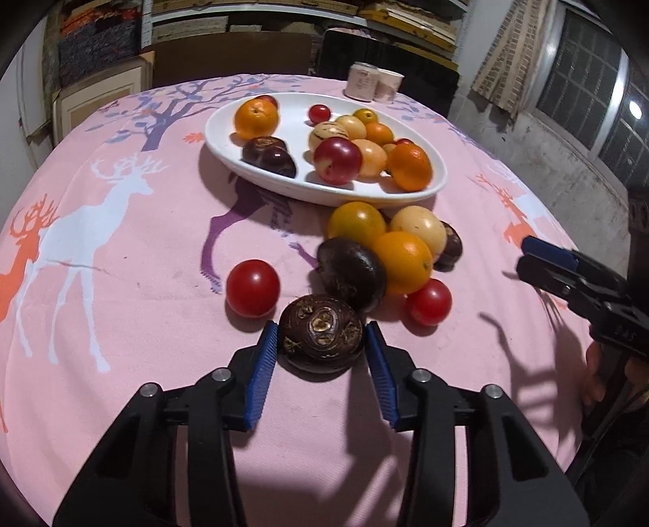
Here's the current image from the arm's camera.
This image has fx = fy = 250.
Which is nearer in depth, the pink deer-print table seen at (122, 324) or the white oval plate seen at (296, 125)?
the pink deer-print table
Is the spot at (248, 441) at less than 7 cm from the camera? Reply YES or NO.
NO
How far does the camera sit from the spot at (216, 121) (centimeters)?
20.7 cm
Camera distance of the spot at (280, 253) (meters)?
0.161 m
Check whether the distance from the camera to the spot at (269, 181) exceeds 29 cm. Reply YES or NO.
NO
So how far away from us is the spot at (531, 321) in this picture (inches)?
6.2 in
